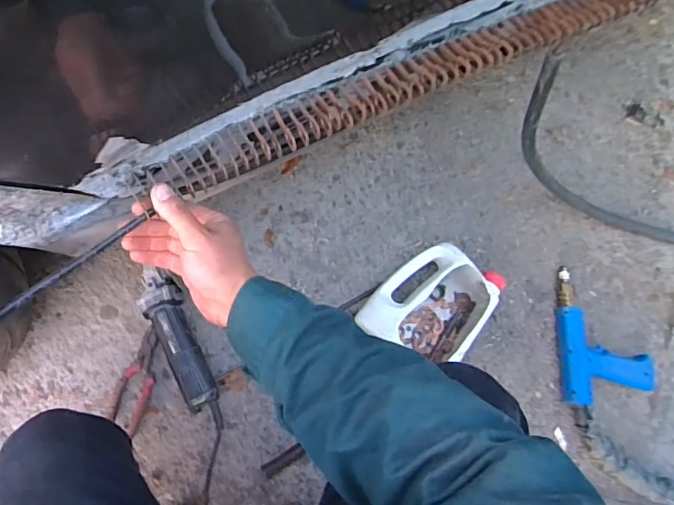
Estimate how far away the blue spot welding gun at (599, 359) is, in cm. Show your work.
Endpoints: (561, 266), (624, 386)
Real size ≈ 24.2 cm
Size in the image = √((624 − 561)² + (386 − 266)²) = 136 px
Focal length ≈ 490 px
Depth = focal length × real size / size in the image = 490 × 24.2 / 136 = 87.2 cm
